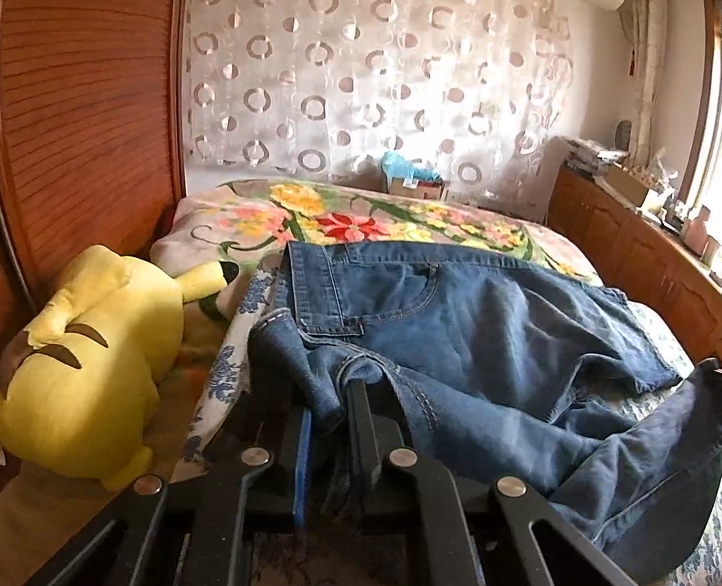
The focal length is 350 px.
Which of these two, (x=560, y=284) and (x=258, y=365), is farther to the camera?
(x=560, y=284)

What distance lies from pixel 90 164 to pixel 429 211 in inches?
43.07

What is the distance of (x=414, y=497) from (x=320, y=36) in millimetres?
1949

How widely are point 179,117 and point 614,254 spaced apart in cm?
197.8

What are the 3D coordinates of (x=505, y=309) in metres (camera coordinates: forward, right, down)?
(0.350, 0.154, 0.017)

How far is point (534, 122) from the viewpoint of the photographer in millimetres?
1706

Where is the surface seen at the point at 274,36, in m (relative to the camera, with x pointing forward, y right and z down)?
(1.422, -0.408, -1.333)

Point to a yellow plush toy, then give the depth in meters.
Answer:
[89,367], 0.289 meters

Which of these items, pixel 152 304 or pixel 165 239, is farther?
pixel 165 239

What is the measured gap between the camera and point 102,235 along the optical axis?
60.8cm

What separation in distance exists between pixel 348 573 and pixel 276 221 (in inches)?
35.67

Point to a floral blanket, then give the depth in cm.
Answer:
[367, 218], 111.4 cm

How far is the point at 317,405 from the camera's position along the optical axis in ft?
0.34

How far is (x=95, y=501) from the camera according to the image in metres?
0.28

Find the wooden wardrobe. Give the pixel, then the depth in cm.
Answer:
(55,122), 37.7 cm

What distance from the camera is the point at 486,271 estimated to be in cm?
41.8

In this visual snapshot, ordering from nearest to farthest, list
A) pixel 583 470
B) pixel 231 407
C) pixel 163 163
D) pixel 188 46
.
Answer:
1. pixel 583 470
2. pixel 231 407
3. pixel 163 163
4. pixel 188 46

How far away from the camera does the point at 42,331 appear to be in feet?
0.89

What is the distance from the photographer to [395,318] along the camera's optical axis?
32.3 cm

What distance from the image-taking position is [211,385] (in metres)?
0.23
